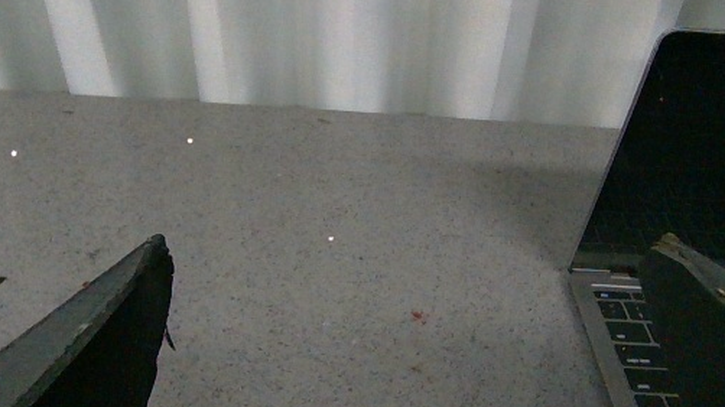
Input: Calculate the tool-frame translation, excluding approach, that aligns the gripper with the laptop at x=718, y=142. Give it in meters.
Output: The gripper should go 0.226 meters right and 0.119 meters down.
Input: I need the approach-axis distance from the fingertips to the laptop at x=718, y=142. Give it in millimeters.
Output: 240 millimeters from the fingertips.
